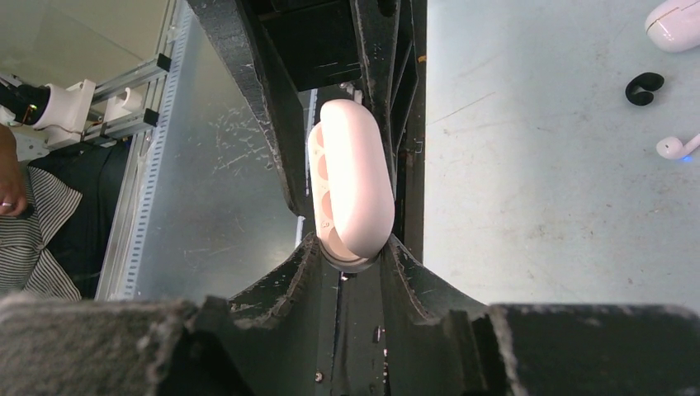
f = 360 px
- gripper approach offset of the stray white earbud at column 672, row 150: 11.8 cm.
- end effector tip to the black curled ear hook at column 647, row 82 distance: 30.3 cm.
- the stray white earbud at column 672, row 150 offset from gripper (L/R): 24.5 cm to the right.
